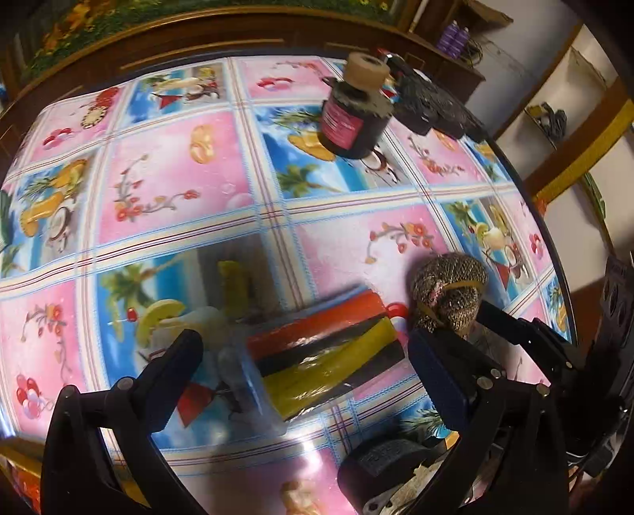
nearer the camera? the point at (x=412, y=267) or the point at (x=105, y=303)
the point at (x=105, y=303)
Where along the depth axis is the point at (x=434, y=221), counting from the camera?
0.195 m
Which is the far one, the point at (x=206, y=92) or the point at (x=228, y=418)?
the point at (x=206, y=92)
How far back from the lens is the point at (x=356, y=266)?
0.163 m
How far away does the point at (x=290, y=210) sit from the point where this was shot?
0.169 m
